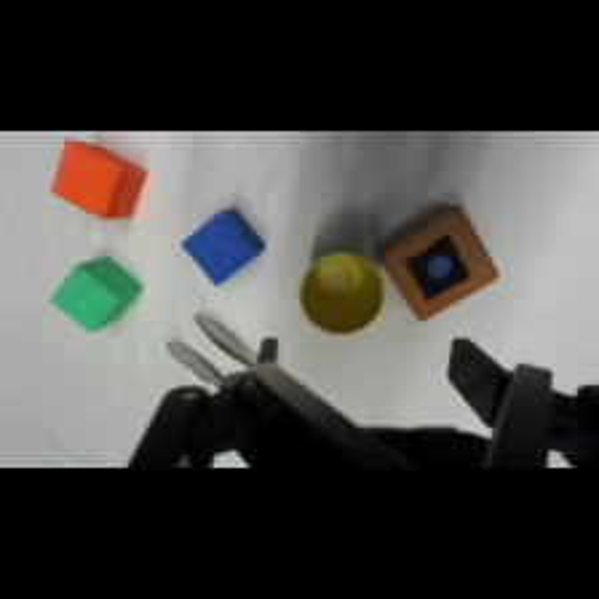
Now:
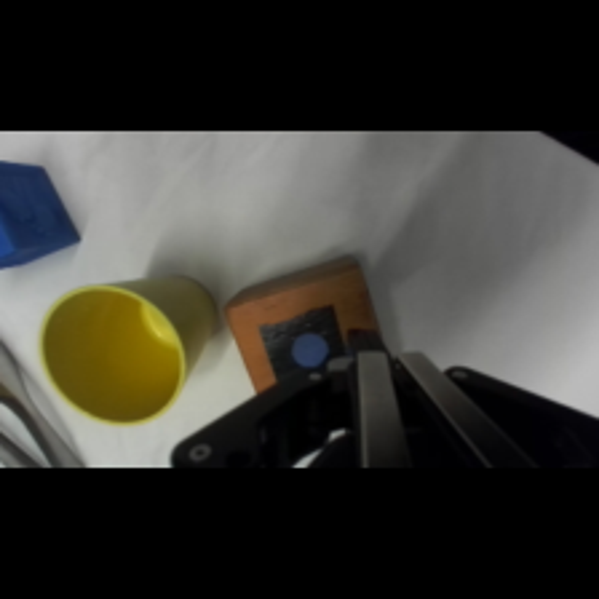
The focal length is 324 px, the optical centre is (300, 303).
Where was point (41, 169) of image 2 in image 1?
[235, 210]
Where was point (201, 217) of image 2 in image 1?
[341, 209]
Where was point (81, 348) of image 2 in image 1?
[307, 302]
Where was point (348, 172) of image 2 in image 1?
[429, 152]
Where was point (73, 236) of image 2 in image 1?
[261, 246]
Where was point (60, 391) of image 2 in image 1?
[312, 324]
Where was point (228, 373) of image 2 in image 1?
hidden
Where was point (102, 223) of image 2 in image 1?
[278, 232]
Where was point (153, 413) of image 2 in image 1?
[369, 321]
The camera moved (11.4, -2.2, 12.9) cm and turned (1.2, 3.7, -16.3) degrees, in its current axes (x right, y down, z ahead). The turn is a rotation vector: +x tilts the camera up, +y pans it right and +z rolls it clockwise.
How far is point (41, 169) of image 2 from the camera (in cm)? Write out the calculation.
Match in image 1: (235, 210)
Lens distortion: small
With the camera's turn undone = (235, 210) rotated by (-1.2, -3.7, 16.3) degrees = (242, 199)
Disparity in x = 242 - 41 = 201 px
Pixels from centre = 242 - 300 = -58 px
Depth = (focal length * move right - pixels from centre * move ahead) / disparity = (324 * 11.4 - (-58) * 12.9) / 201 = (3693.6 - (-748.2)) / 201 = 4441.8 / 201 = 22.1 cm
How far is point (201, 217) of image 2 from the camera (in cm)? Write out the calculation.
Match in image 1: (341, 209)
Lens distortion: small
With the camera's turn undone = (341, 209) rotated by (-1.2, -3.7, 16.3) degrees = (343, 229)
Disparity in x = 343 - 201 = 142 px
Pixels from centre = 343 - 300 = 43 px
Depth = (focal length * move right - pixels from centre * move ahead) / disparity = (324 * 11.4 - 43 * 12.9) / 142 = (3693.6 - 554.7) / 142 = 3138.9 / 142 = 22.1 cm
